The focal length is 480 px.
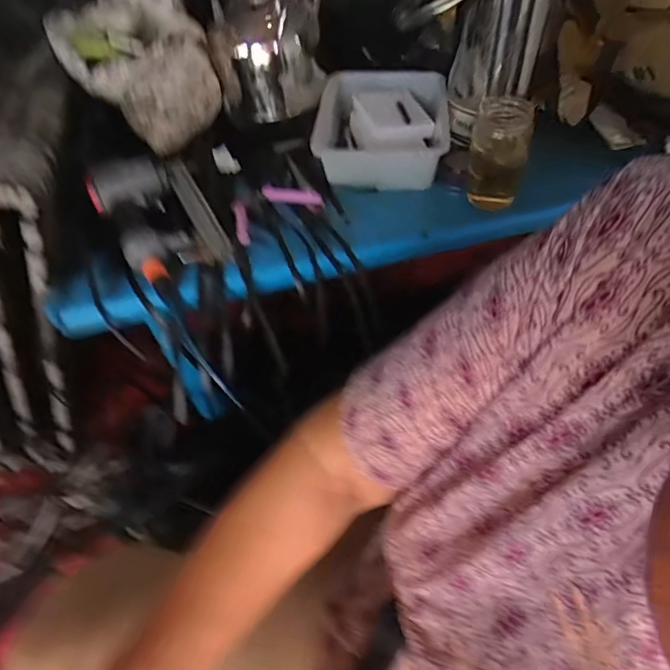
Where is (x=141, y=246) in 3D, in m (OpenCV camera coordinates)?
(-0.263, -0.121, 0.657)

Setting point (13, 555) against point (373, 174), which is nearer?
point (373, 174)

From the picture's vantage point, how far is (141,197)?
2.384ft

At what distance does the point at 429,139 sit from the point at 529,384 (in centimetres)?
69.9

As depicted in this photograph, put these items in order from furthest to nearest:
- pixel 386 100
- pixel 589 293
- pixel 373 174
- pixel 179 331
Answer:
pixel 386 100
pixel 373 174
pixel 179 331
pixel 589 293

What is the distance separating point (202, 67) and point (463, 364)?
76.7cm

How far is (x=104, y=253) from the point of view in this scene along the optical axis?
684mm

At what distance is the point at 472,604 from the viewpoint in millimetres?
251

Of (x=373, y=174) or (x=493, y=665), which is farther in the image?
(x=373, y=174)

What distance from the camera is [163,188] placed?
2.438 ft

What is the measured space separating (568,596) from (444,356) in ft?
0.405

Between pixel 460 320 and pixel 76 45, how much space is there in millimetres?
822

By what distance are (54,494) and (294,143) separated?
0.829m

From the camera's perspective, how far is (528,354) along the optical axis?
8.98 inches

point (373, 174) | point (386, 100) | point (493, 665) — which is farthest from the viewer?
point (386, 100)

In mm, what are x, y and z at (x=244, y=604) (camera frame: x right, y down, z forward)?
(-59, 176, 316)

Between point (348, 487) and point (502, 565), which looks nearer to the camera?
point (502, 565)

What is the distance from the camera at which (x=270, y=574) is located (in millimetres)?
331

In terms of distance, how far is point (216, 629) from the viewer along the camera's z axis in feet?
0.986

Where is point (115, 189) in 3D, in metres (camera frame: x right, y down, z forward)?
(-0.326, -0.217, 0.719)

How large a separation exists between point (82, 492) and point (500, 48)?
1154 mm

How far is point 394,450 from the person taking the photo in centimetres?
30.7

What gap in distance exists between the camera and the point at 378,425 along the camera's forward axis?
12.10 inches
